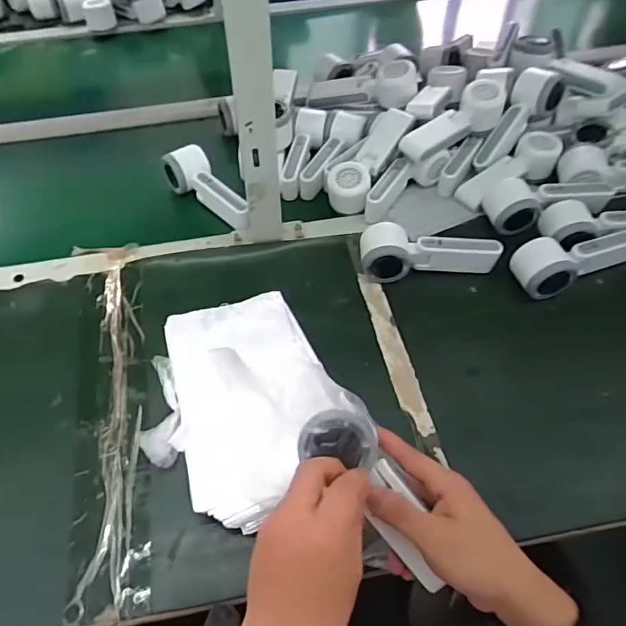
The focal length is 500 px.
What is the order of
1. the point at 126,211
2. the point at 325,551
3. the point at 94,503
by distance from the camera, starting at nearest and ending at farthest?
the point at 325,551
the point at 94,503
the point at 126,211

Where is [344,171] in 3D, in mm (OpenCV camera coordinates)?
(41, -189, 682)

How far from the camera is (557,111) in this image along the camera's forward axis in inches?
30.22

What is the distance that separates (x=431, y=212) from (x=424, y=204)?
0.01m

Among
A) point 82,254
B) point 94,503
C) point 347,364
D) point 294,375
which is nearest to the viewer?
point 294,375

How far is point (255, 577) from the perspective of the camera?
1.043ft

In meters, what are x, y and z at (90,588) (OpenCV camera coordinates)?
(-0.195, 0.241, 0.425)

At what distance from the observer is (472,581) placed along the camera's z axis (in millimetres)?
347

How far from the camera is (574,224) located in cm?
63.5

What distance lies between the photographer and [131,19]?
103.3 cm

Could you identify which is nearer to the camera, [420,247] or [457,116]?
[420,247]

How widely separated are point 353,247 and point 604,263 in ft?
0.96

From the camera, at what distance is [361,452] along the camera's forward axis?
369mm

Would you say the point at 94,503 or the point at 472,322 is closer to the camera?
the point at 94,503

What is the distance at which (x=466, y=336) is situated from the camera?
1.972 ft

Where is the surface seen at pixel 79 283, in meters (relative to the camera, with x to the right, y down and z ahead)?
(-0.299, -0.038, 0.627)

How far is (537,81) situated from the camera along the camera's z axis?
0.71m

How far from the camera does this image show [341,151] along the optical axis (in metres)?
0.74

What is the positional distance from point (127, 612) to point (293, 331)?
29.8 cm

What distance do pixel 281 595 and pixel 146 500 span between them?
0.21 metres

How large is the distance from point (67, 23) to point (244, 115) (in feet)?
2.59

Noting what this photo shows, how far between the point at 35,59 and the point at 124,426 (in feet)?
4.86

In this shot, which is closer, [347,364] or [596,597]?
[347,364]
